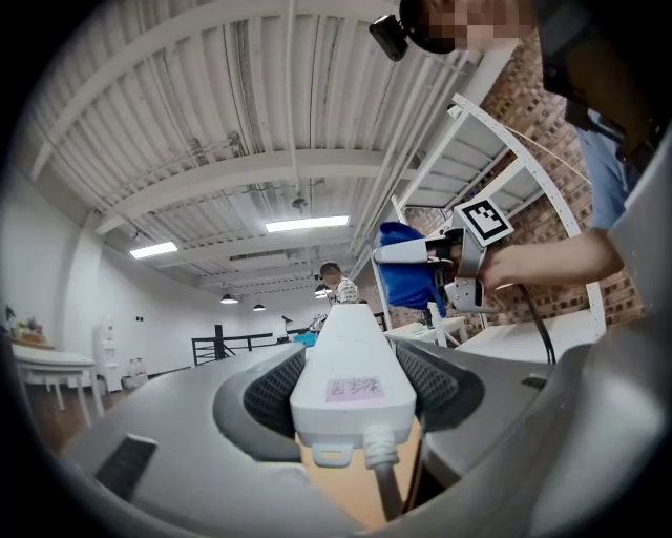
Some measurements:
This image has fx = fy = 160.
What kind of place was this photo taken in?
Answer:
It is a large indoor room with white walls, a brick wall and a high white ceiling with exposed beams.
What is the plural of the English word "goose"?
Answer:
The plural of "goose" is "geese".
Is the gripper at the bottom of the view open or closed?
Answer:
Closed around an object
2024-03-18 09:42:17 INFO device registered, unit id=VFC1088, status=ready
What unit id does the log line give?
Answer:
VFC1088
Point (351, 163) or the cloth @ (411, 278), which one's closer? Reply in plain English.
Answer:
When the cloth @ (411, 278) and point (351, 163) are compared by distance to the camera, the closer is the cloth @ (411, 278).
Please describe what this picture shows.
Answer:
A fisheye view of a gripper holding a white object with a cord, while a person's arm on the right works a second gripper that holds something blue, in a big indoor room.
